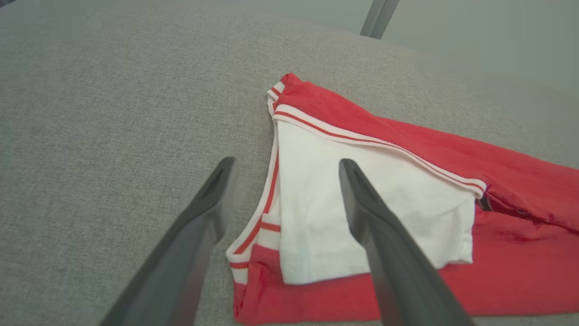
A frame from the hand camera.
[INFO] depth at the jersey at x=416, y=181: 18.0 cm.
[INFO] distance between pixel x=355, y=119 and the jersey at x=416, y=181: 6.7 cm.
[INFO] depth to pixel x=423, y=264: 6.5 cm.
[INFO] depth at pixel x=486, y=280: 17.8 cm.
